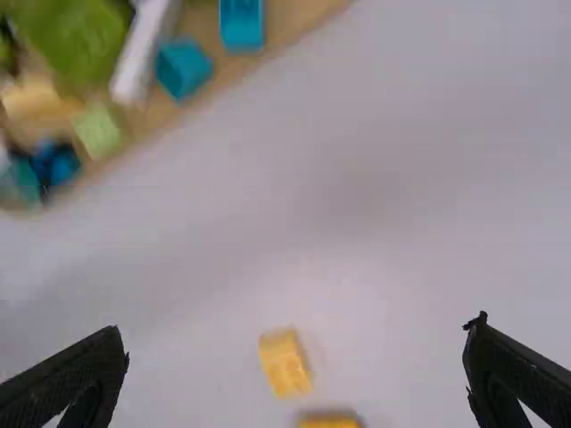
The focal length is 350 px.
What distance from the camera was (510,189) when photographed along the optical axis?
273 millimetres

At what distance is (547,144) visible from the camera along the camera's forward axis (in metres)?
0.27

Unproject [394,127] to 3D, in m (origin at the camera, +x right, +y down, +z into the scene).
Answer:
(0.082, -0.073, 0.282)

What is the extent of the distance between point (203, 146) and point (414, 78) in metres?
0.18

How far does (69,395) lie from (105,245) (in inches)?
11.02

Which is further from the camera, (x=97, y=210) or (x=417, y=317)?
(x=97, y=210)

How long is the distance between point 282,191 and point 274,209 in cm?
1.7

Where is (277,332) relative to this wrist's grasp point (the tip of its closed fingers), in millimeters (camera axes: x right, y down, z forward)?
(-14, 66, 209)

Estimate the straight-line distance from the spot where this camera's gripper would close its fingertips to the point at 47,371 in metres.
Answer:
0.06

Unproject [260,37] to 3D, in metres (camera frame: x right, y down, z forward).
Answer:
(-0.025, -0.141, 0.270)

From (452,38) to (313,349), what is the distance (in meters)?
0.28

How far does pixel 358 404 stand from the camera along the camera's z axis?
0.979 ft

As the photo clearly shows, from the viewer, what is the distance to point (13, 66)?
0.30 meters

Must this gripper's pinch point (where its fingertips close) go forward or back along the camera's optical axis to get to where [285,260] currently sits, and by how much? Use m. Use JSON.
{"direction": "forward", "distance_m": 0.205}

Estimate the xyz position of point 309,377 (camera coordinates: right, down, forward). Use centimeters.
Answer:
(1.3, 13.3, 28.7)

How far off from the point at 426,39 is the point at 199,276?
274 millimetres

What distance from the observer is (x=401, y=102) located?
28.0 centimetres

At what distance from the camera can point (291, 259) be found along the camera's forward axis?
29.9 cm

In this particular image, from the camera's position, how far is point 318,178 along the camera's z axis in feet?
0.96

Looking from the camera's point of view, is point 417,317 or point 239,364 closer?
point 417,317

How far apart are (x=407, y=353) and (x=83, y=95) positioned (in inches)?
14.30

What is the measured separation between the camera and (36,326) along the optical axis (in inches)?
13.21

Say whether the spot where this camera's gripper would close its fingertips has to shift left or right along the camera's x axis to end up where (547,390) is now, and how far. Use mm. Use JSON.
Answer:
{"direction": "right", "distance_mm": 47}

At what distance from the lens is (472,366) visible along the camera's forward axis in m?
0.09

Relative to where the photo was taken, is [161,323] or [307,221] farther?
[161,323]
